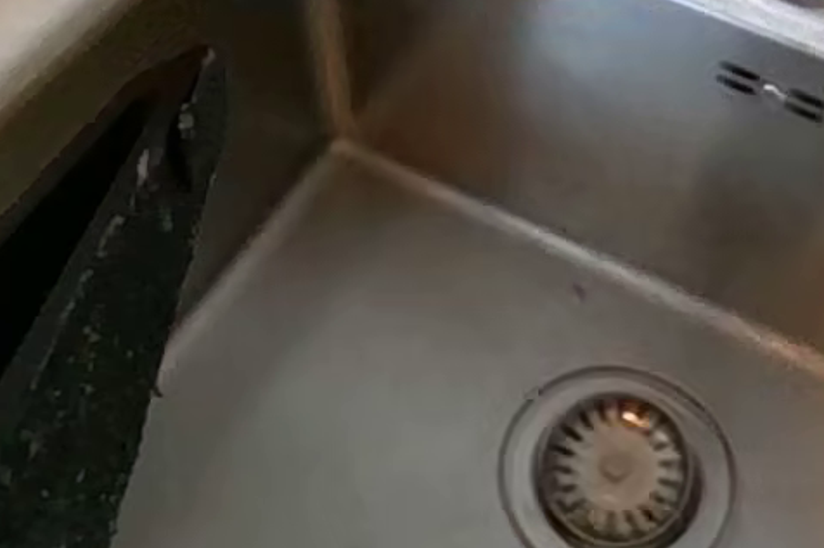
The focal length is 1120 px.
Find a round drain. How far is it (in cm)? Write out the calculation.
Pixel: (611, 453)
Edges: (501, 480), (731, 480)
Span in pixels = 731 - 501 = 230 px
True span: about 11.8 cm
Depth = focal length * true span / span in pixels = 1120 * 11.8 / 230 = 57.5 cm
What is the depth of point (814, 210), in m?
0.531
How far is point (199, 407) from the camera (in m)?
0.574
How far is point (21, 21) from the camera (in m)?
0.457
